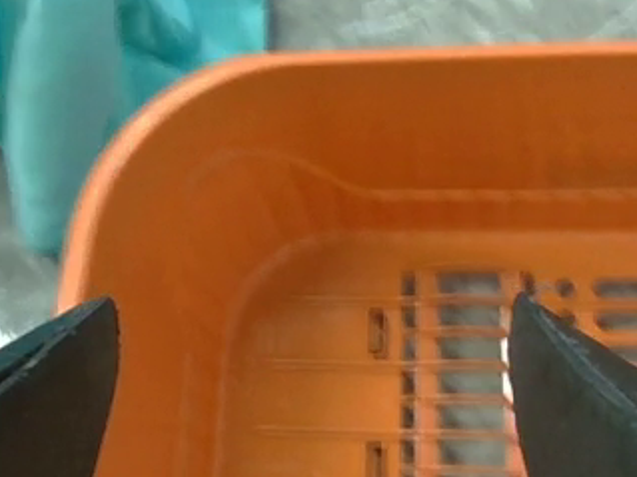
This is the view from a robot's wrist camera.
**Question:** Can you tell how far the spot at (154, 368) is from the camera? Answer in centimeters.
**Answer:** 31.3 centimeters

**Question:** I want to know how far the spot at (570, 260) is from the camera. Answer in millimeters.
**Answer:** 386 millimeters

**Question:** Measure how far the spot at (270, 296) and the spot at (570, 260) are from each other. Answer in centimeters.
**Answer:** 15.0 centimeters

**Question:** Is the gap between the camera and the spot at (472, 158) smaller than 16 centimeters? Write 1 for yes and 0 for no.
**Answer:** 0

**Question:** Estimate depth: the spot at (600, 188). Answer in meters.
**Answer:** 0.346 meters

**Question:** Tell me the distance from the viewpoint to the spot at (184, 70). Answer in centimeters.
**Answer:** 42.7 centimeters

